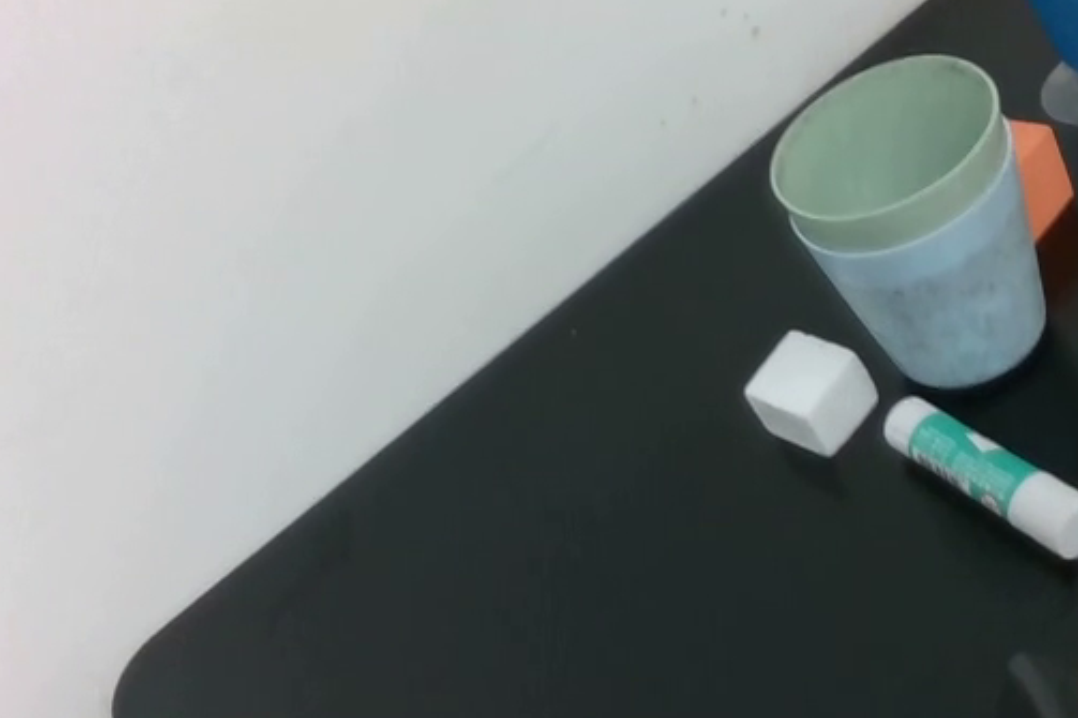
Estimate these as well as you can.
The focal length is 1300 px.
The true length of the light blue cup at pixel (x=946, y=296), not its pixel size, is 120 mm.
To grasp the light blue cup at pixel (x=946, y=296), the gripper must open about 70 mm.
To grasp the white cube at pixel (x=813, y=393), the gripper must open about 44 mm.
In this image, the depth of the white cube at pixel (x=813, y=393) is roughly 495 mm.
